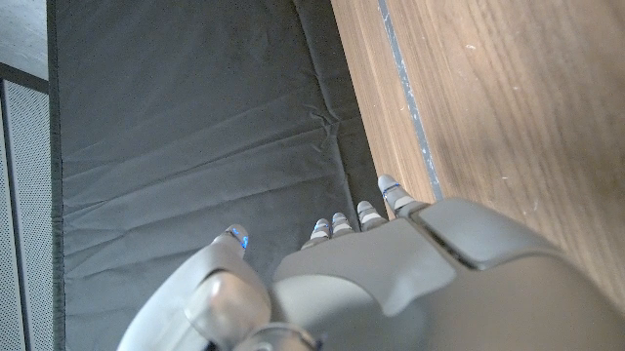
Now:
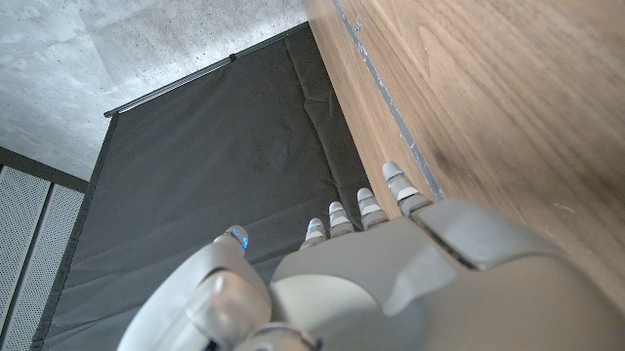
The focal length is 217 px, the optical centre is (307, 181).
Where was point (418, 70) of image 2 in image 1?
out of view
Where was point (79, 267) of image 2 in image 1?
[72, 160]
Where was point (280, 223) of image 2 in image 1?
[264, 116]
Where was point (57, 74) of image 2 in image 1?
out of view
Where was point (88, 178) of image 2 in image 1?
[43, 75]
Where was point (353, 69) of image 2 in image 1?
out of view
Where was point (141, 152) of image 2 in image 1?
[99, 38]
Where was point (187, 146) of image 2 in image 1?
[153, 31]
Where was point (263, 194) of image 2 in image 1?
[244, 87]
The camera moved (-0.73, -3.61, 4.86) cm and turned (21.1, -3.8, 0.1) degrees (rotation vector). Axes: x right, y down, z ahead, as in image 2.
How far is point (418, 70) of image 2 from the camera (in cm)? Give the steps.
Same point in image 1: out of view, so can't triangulate
Estimated depth ≈ 19.6 cm
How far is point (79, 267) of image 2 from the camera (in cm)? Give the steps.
Same point in image 1: (72, 160)
Lens distortion: small, but non-square pixels can throw off triangulation
Estimated depth ≈ 58.1 cm
